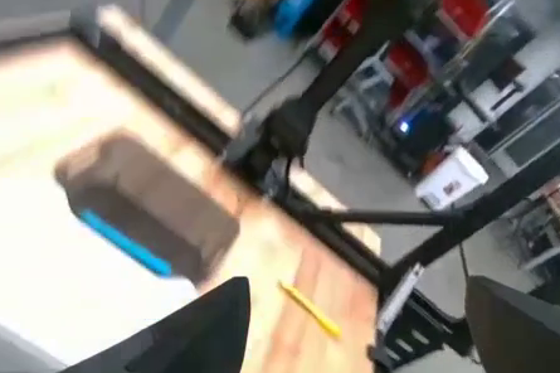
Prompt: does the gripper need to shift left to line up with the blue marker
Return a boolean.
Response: True

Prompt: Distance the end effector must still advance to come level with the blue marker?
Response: 340 mm

